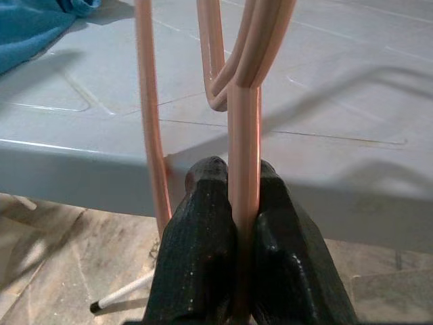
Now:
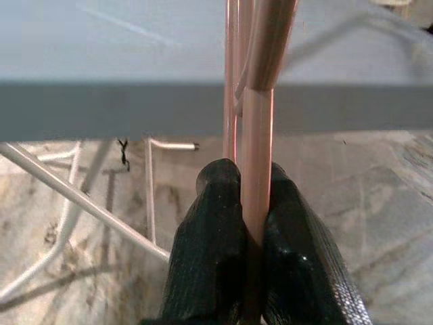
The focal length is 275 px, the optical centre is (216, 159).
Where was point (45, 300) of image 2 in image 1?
[138, 314]
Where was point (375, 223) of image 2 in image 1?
out of view
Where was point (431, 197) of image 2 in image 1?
out of view
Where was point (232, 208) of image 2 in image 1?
on the gripper
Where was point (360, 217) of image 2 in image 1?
out of view
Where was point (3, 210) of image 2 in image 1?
[120, 219]
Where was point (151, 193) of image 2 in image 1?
hidden
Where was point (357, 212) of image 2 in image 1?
out of view
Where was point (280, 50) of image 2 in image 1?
on the gripper
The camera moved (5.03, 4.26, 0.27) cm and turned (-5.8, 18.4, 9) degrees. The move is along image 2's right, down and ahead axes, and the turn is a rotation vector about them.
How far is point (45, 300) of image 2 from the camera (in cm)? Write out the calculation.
In image 1: (138, 314)
Lens distortion: small
Without the rotation = (138, 314) rotated by (5.8, -18.4, -9) degrees = (65, 316)
Shift in x = 65 - 45 = 20 px
Pixels from centre = 65 - 216 = -151 px
Depth = (focal length * move right - pixels from centre * move ahead) / shift = (275 * 5.03 - (-151) * 0.27) / 20 = (1383.25 - (-40.77)) / 20 = 1424.02 / 20 = 71.2 cm
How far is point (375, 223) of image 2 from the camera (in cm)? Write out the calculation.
In image 1: out of view, so can't triangulate
Depth by eye ~ 98.9 cm
